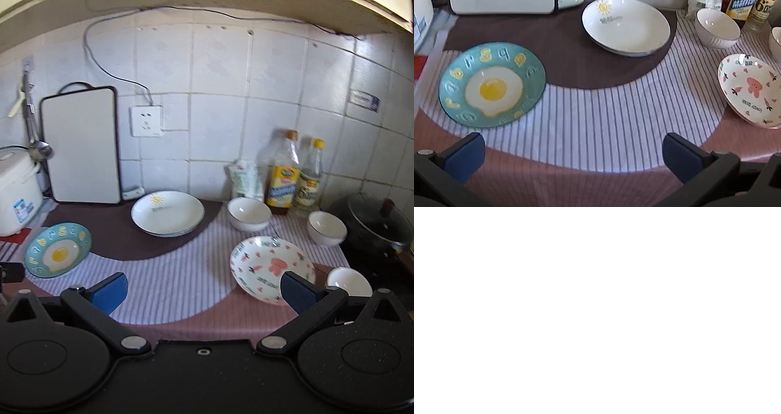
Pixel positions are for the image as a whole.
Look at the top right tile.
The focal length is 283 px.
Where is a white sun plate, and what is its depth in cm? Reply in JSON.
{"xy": [626, 25], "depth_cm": 64.7}
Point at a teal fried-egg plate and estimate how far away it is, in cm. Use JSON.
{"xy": [492, 85], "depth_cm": 51.2}
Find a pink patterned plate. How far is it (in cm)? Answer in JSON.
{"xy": [754, 90], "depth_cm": 51.9}
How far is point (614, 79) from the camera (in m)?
0.538
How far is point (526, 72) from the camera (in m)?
0.530
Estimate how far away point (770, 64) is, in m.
0.589
